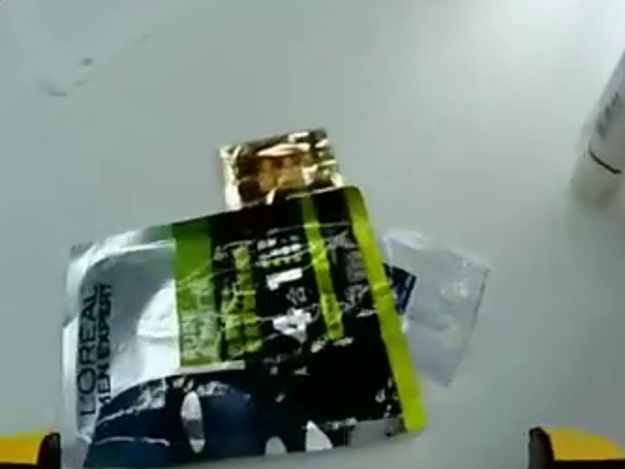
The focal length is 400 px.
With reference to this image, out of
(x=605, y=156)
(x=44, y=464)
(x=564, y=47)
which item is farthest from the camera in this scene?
(x=564, y=47)

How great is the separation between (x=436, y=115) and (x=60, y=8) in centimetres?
51.6

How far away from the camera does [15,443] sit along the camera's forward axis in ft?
0.24

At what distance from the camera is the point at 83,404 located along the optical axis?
0.483 ft

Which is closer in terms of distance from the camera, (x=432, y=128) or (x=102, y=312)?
(x=102, y=312)

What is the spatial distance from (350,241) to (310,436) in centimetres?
9.2

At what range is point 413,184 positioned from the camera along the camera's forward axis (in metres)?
0.21

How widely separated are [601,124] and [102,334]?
285 mm

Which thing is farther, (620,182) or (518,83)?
(518,83)

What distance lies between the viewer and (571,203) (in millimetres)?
209

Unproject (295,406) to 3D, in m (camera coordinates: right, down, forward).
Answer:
(-0.006, 0.069, 0.150)

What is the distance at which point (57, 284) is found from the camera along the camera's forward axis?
0.18m

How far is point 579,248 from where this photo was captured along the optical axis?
0.628 ft

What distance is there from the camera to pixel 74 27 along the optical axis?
0.36 m

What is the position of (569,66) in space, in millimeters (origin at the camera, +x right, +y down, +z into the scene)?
(247, -163, 299)

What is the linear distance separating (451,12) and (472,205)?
0.828 ft

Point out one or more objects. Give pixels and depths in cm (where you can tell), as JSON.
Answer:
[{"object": "small gold packet", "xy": [278, 162], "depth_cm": 22.2}, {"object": "clear plastic wrapper", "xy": [436, 302]}, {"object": "green-and-black sachet", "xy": [235, 331], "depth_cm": 16.6}]

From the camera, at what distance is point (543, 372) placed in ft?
0.51
